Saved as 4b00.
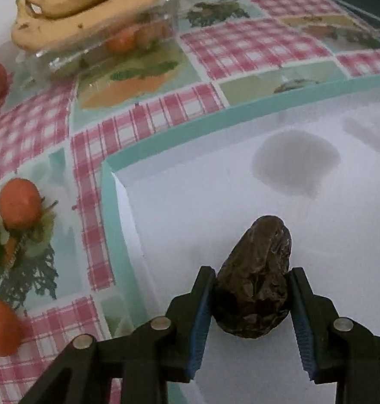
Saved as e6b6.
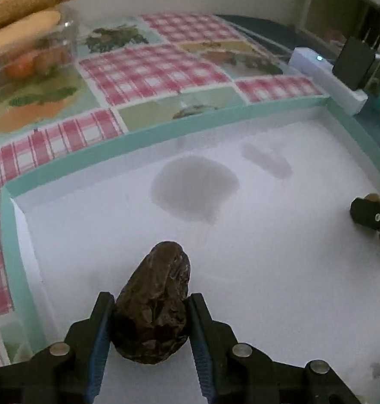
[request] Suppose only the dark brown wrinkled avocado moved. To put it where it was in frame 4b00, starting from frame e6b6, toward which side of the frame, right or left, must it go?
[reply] right
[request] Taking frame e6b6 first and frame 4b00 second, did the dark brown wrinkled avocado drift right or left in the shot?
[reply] right
